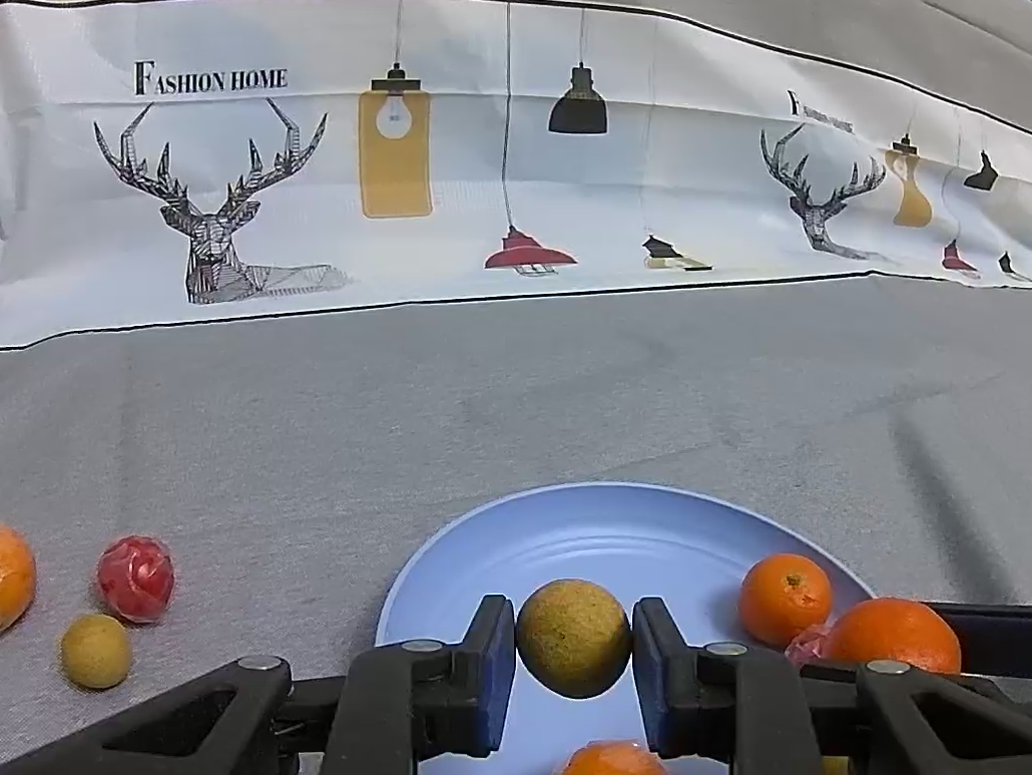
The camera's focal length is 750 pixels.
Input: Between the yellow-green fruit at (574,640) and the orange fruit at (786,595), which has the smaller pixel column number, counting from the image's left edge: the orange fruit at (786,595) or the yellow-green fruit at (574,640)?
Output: The yellow-green fruit
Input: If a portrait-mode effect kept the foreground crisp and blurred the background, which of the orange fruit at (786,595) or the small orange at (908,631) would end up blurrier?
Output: The orange fruit
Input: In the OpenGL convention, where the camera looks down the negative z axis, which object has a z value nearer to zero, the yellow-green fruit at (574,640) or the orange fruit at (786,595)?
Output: The yellow-green fruit
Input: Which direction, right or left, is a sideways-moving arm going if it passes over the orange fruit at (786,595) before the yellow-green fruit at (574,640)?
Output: Left
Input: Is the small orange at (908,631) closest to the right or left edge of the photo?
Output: Right
